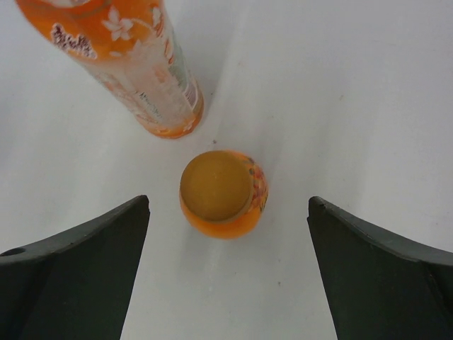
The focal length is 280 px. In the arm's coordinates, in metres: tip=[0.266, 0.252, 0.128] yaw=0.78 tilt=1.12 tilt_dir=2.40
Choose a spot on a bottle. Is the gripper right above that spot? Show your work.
Bottle: at (224, 185)
Going straight down, the gripper lands at: (227, 203)
Gap right in the image ≈ -0.001 m
Gap up in the image ≈ 0.009 m
Image right, in the arm's axes = (cos(yaw), sin(yaw)) = (cos(0.78), sin(0.78)) = (0.711, 0.703)
Image up, in the arm's axes = (-sin(yaw), cos(yaw)) = (-0.703, 0.711)
Move = gap right × image right + gap up × image up = -0.001 × (0.711, 0.703) + 0.009 × (-0.703, 0.711) = (-0.007, 0.006) m
Goal = tip + move = (0.266, 0.252) + (-0.007, 0.006) = (0.259, 0.258) m
Distance to move = √((-0.007)² + 0.006²) = 0.009 m
Lined up (within 0.02 m)? 0.009 < 0.02, so yes
